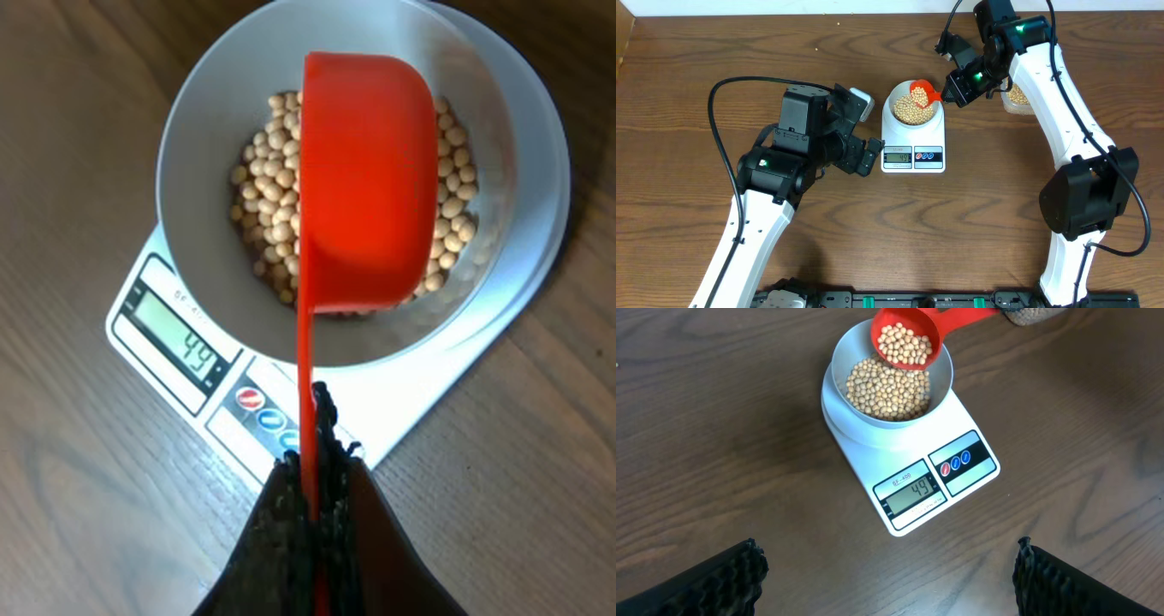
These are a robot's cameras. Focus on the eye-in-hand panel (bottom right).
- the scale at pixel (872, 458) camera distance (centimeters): 30.9
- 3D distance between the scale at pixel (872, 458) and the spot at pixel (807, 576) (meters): 0.143
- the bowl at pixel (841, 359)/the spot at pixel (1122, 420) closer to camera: bowl at pixel (841, 359)
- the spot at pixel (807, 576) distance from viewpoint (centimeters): 29.2
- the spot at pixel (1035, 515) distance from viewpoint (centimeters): 33.3
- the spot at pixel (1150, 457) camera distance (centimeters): 37.1
